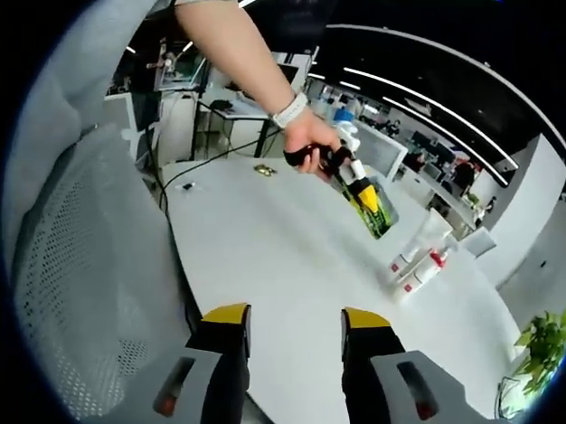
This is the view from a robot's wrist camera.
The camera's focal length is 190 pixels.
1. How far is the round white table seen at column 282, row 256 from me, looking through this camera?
336 mm.
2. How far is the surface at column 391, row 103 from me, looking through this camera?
4198 mm.
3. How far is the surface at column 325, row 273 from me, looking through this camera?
331 mm.
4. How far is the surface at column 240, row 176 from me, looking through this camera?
514 mm.
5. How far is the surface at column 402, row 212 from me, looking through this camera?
700 mm.
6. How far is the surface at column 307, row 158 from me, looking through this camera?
311 mm.
